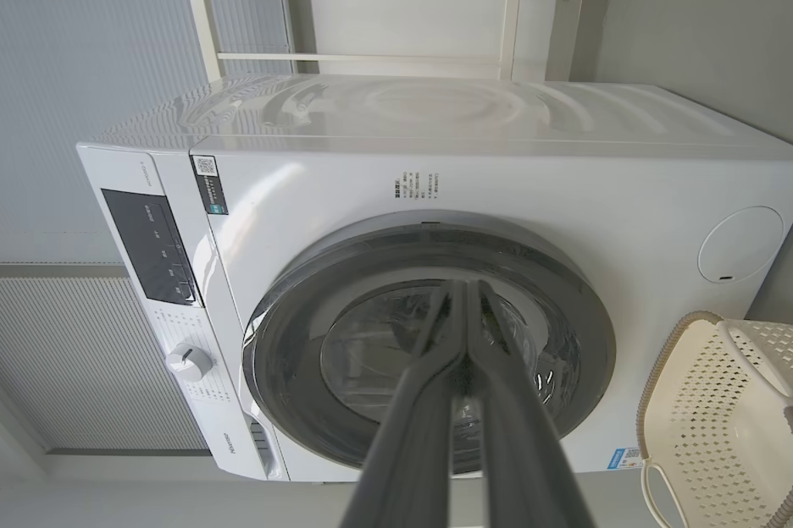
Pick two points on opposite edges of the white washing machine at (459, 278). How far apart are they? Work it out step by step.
Actual size: about 74.7 cm
Opposite edges: (131, 278), (763, 278)
Size in pixels = 763 - 131 = 632 px
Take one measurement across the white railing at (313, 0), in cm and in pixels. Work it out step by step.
Actual size: about 78.1 cm
Opposite edges: (190, 0), (519, 0)
Size in pixels = 519 - 190 = 329 px
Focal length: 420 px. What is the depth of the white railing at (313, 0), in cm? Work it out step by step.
Distance = focal length * actual size / size in pixels = 420 * 78.1 / 329 = 99.7 cm
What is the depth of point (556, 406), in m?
0.555
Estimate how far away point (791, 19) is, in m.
0.496
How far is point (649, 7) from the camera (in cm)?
83.5
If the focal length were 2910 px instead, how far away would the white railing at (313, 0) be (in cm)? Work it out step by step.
Distance = focal length * actual size / size in pixels = 2910 * 78.1 / 329 = 690.8 cm
